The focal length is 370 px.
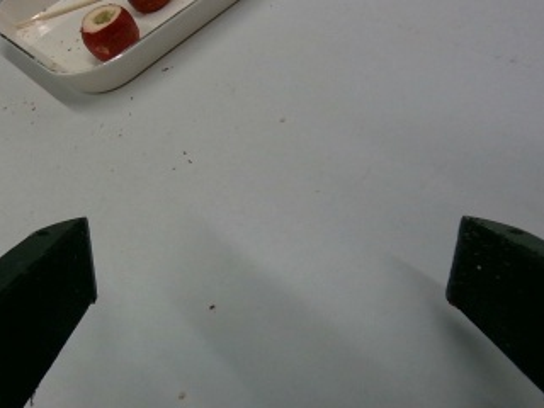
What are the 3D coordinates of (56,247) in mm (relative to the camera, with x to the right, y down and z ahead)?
(-44, 9, 72)

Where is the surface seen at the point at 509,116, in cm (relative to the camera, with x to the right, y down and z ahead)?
(8.6, -3.2, 14.4)

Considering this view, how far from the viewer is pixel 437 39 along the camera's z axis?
0.175 metres

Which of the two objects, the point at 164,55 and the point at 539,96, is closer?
the point at 539,96

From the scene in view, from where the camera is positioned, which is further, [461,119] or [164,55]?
[164,55]

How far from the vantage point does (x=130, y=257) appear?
13.1 centimetres

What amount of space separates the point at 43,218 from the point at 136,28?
0.388ft

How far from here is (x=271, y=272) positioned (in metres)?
0.121

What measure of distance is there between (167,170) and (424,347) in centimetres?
11.1

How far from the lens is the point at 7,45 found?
24.1 centimetres

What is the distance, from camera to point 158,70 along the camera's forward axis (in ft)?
0.640

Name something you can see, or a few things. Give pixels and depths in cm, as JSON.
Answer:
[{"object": "tray", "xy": [123, 75], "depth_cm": 18.5}]

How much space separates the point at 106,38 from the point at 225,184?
0.116m

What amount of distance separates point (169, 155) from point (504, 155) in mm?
127

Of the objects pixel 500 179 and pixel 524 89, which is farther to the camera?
pixel 524 89

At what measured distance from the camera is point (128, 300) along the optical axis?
12.2 centimetres

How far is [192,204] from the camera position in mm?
141

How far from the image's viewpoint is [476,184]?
0.426ft
